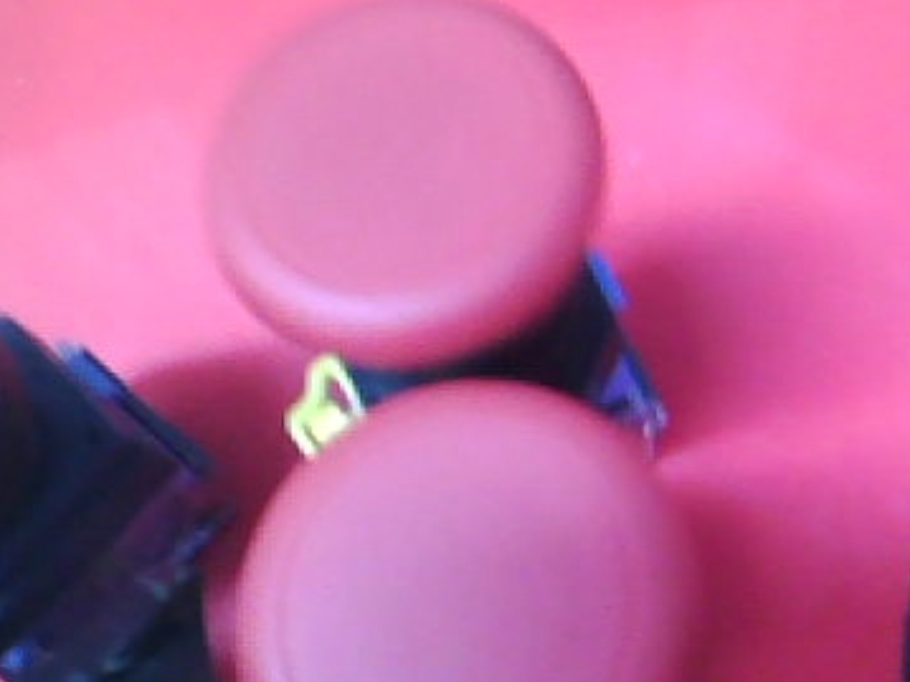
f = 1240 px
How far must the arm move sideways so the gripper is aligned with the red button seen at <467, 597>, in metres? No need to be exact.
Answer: 0.01 meters left.
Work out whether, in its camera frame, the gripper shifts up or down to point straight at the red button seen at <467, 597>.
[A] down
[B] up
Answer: [B] up
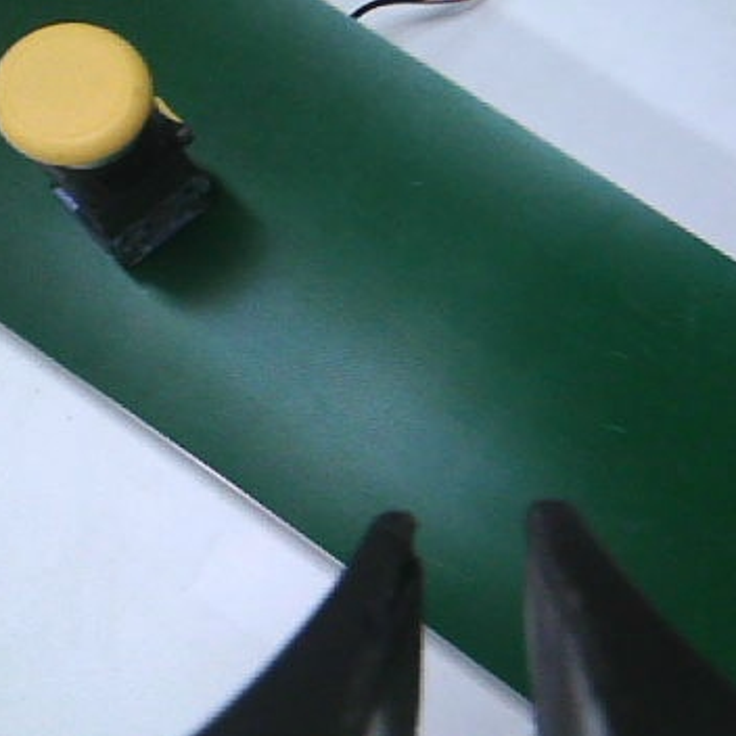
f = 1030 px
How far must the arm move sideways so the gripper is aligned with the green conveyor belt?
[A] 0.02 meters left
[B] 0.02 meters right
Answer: [A] 0.02 meters left
